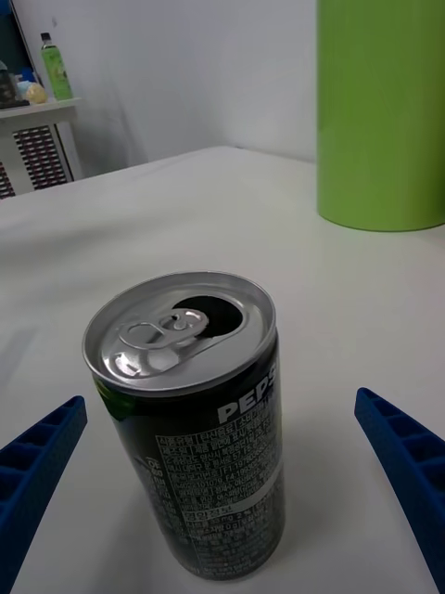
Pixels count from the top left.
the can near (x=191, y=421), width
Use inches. 1.8
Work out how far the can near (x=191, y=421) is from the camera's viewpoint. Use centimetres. 8.4
